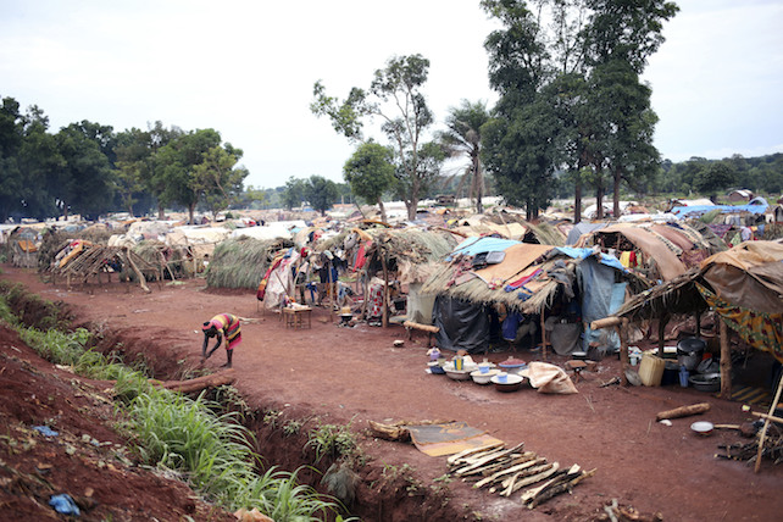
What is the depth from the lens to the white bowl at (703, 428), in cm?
673.8
